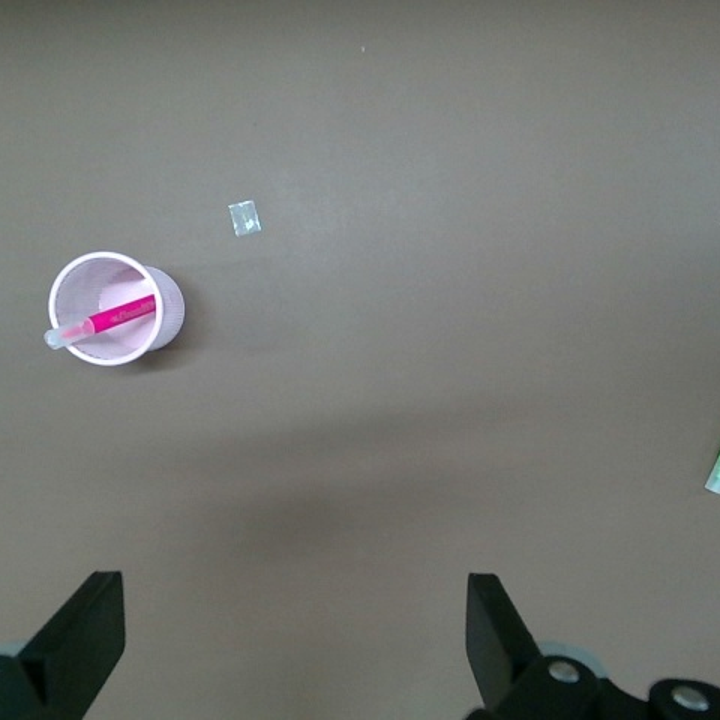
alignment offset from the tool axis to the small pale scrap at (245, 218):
left: 7.5 cm, up: 16.8 cm
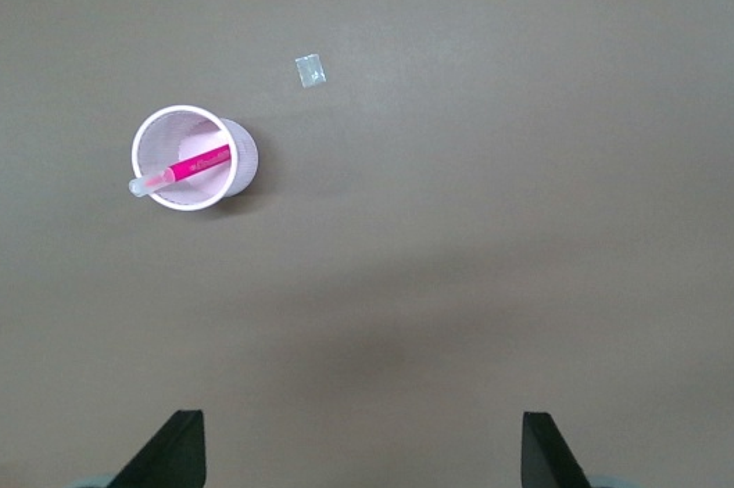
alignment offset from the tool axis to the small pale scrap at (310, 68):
left: 8.1 cm, up: 18.3 cm
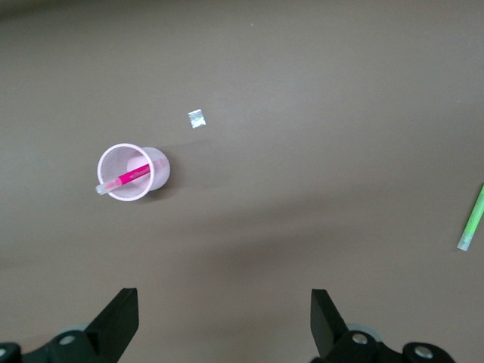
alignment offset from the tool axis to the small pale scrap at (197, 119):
left: 7.5 cm, up: 14.9 cm
